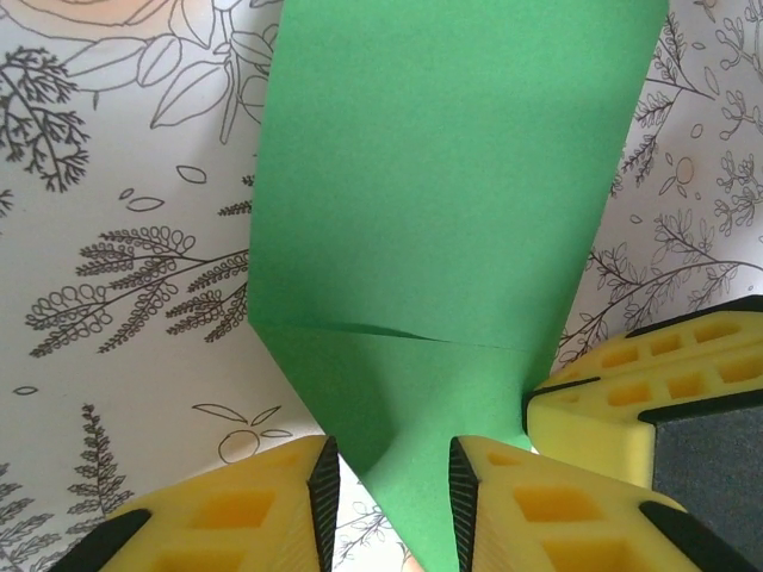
### Robot, how far forward along the gripper's axis is the folded green paper seen at [453, 179] from your fingertips? No need to be exact. Spell it out.
Four centimetres.

### If the jaws kept going straight ahead, would they pass within 3 centimetres of the folded green paper seen at [453, 179]? Answer yes or no.
No.

